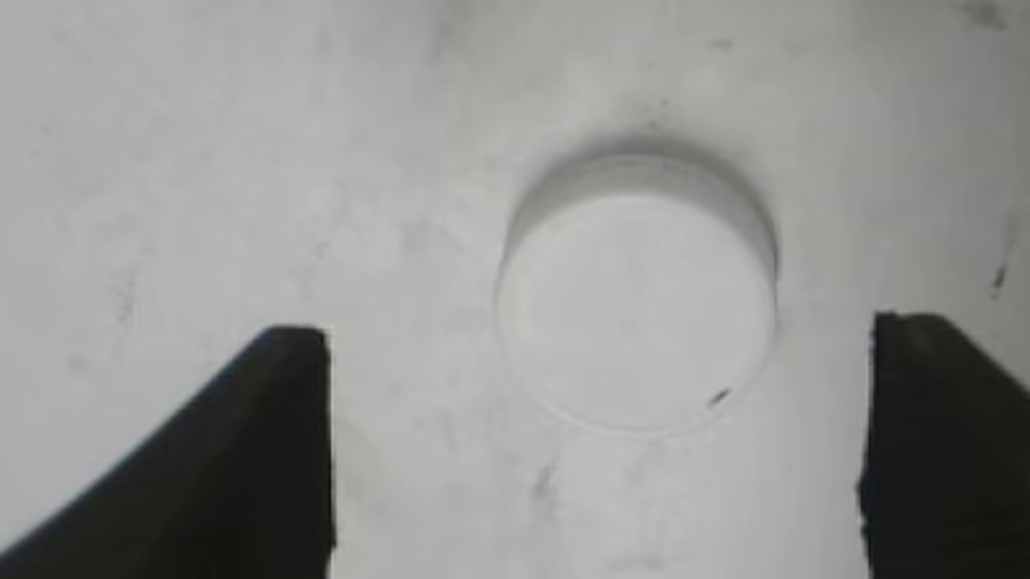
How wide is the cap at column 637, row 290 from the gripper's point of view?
3.7 centimeters
